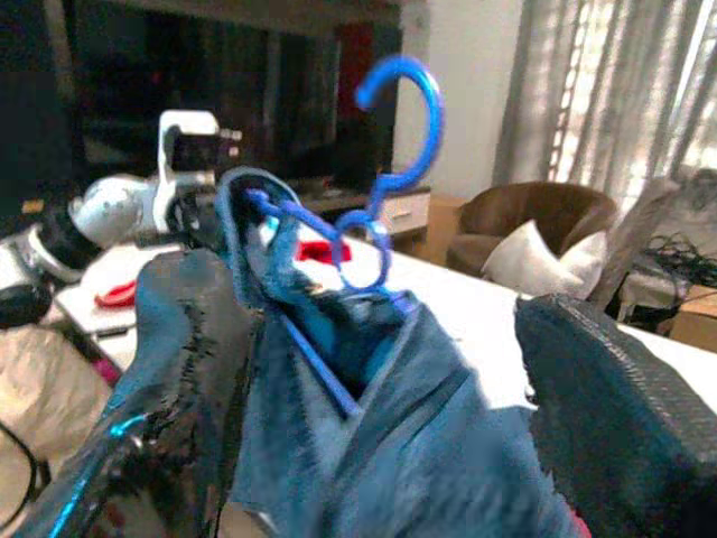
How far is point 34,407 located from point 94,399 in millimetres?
101

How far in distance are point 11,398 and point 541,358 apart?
1.077 meters

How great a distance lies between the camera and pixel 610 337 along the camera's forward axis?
73 mm

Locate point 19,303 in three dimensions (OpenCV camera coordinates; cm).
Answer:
(-33.0, 3.9, 43.7)

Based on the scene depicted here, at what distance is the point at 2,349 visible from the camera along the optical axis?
86.5 cm

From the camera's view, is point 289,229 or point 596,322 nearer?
point 596,322

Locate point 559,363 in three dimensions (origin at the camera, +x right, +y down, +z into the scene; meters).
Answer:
(0.037, 0.018, 0.082)

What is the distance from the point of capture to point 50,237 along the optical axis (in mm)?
441

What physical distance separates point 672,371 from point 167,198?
0.392 m

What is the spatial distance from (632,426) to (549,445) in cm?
2.5

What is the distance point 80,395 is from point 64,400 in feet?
0.090

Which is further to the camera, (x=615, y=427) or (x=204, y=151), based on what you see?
(x=204, y=151)

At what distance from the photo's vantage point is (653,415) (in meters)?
0.062

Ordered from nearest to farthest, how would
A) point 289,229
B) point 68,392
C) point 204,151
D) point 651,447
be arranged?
point 651,447
point 289,229
point 204,151
point 68,392

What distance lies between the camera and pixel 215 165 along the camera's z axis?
424mm

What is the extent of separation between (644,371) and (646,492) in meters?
0.017

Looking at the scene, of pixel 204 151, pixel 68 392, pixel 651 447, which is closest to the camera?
pixel 651 447

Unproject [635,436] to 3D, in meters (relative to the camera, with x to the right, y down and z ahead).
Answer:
(0.040, 0.025, 0.064)

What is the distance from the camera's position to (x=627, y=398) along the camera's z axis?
2.59 inches

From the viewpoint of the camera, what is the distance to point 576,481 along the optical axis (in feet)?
0.257

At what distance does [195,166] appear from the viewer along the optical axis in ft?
1.351

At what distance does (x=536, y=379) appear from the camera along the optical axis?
0.091 m
